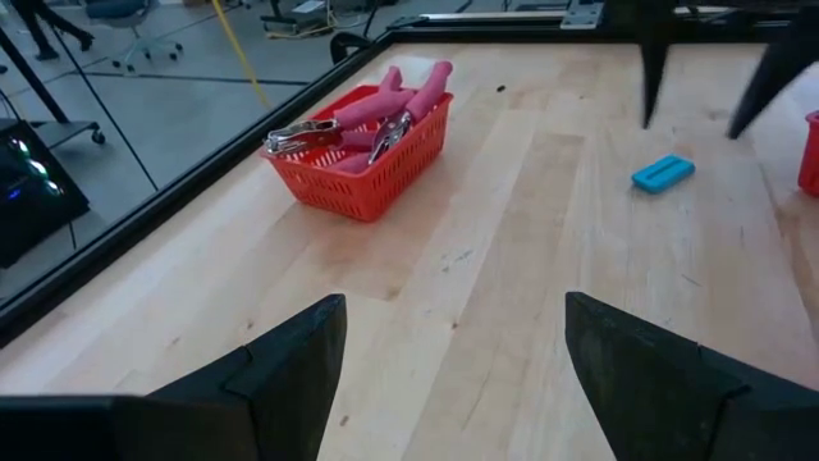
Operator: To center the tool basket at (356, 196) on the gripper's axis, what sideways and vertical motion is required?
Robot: 5.5 cm left and 2.7 cm down
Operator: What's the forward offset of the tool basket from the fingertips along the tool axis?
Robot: About 21.8 cm
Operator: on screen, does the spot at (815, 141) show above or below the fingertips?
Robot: Above
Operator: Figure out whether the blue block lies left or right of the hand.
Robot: Right
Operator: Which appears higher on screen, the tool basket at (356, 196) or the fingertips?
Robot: The tool basket at (356, 196)
